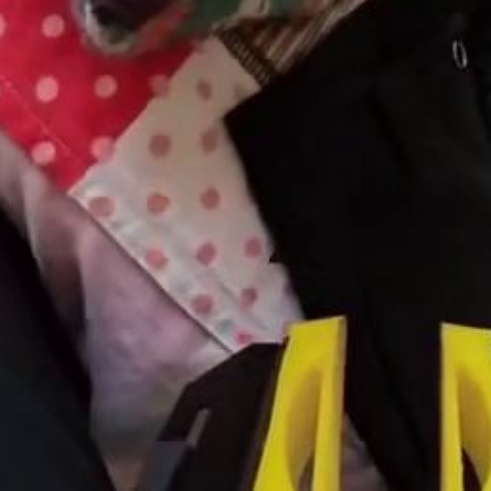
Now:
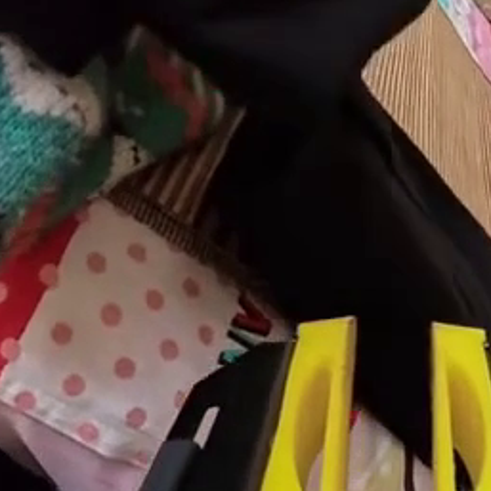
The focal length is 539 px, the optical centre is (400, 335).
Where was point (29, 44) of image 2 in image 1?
out of view
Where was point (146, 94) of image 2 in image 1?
out of view
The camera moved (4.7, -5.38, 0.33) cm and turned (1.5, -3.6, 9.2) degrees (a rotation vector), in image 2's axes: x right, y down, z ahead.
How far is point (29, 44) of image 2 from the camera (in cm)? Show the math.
Match in image 1: out of view, so can't triangulate
Estimated depth ≈ 12.9 cm
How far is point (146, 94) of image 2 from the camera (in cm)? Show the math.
Match in image 1: out of view, so can't triangulate
Estimated depth ≈ 23.0 cm
